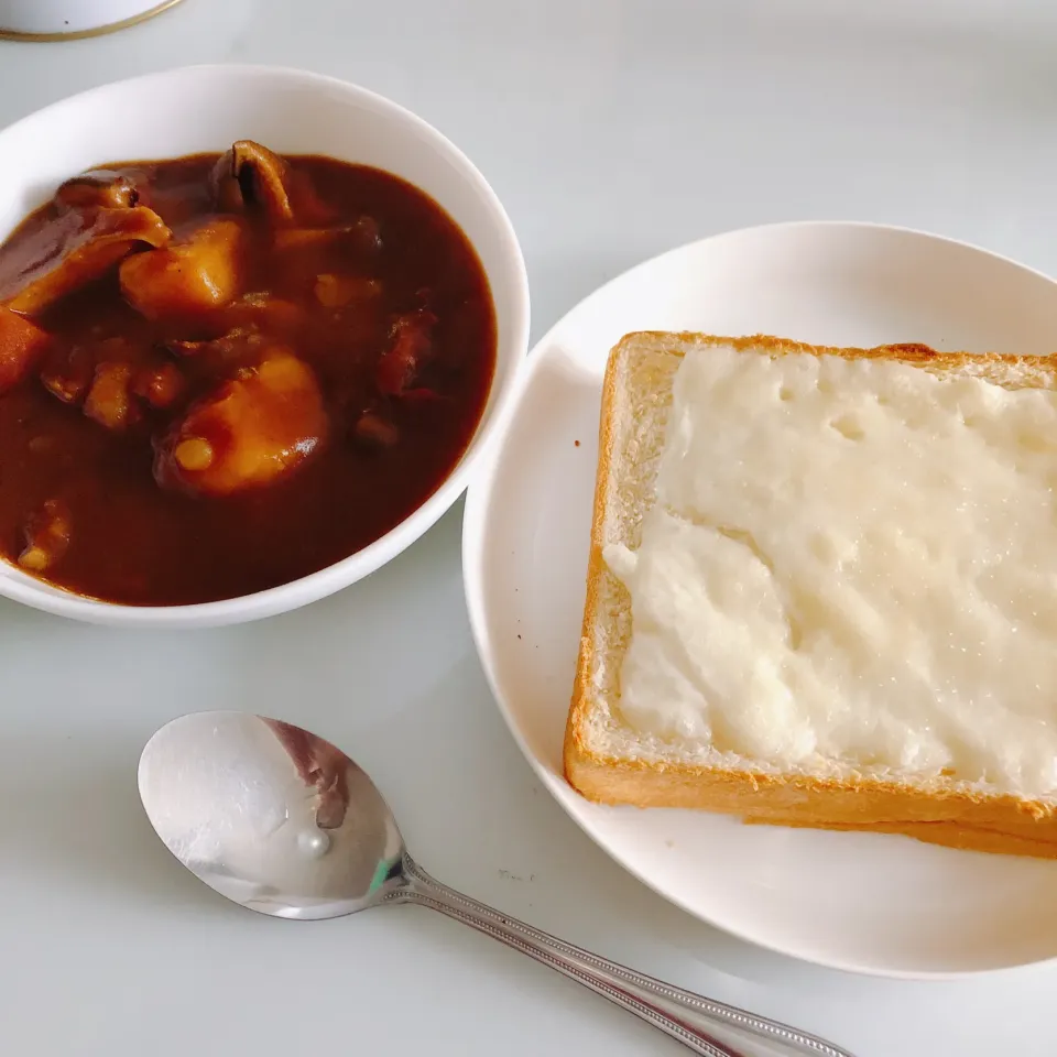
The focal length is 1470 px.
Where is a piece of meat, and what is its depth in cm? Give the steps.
Position in the image: (247, 429)
Endpoints: (159, 482), (317, 385)
Apparent size = sqrt((317 - 159)^2 + (482 - 385)^2) = 185 px
Real size: about 4.7 cm
Depth = focal length * real size / apparent size = 1470 * 4.7 / 185 = 37.3 cm
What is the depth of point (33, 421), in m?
0.383
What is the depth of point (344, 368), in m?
0.389
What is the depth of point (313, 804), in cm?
37.4
